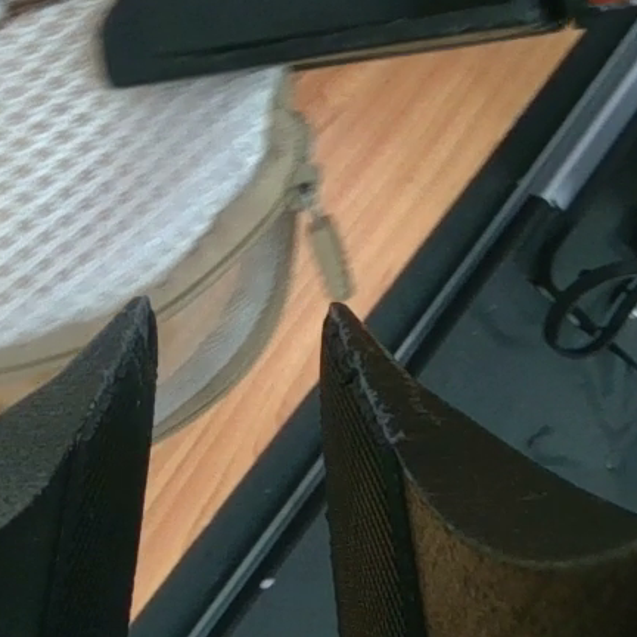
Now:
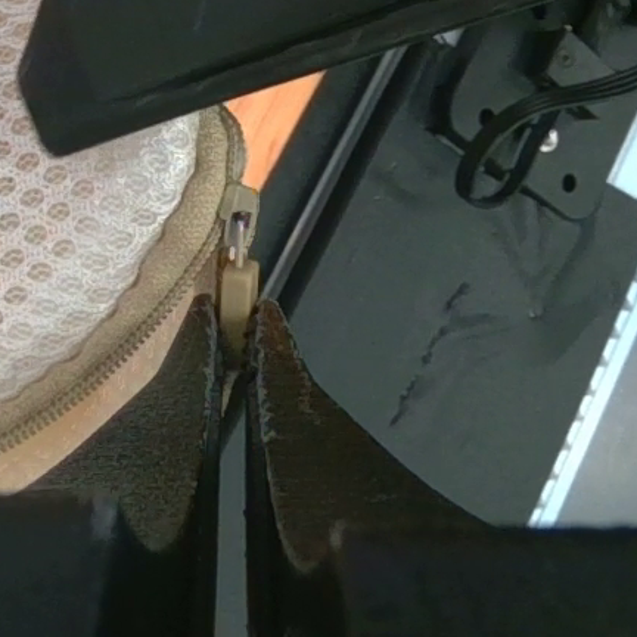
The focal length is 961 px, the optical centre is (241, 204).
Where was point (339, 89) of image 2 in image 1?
[456, 235]
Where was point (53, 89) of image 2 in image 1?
moved
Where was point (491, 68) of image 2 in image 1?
[595, 234]
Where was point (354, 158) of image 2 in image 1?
[459, 296]
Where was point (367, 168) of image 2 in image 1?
[470, 306]
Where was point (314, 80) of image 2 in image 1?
[432, 223]
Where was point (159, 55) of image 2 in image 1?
moved
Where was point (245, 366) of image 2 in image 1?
on the gripper
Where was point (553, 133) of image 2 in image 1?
out of view
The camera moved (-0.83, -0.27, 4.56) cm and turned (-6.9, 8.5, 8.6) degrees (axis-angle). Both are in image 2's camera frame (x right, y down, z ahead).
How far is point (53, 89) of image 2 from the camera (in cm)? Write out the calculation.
Match in image 1: it moved, so can't triangulate
Estimated depth ≈ 12.7 cm
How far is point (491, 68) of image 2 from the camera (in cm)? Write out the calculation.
Match in image 1: (595, 234)
Lens distortion: small
Corrected for the turn = (595, 234) rotated by (6.9, -8.5, -8.6) degrees = (434, 78)
Parallax in x = 434 - 491 = -57 px
Pixels from centre = 434 - 241 = 193 px
Depth = (focal length · move right - pixels from centre · move ahead) / parallax = (961 · (-0.83) - 193 · 4.56) / (-57) = (-797.63 - 880.08) / (-57) = -1677.71 / (-57) = 29.4 cm
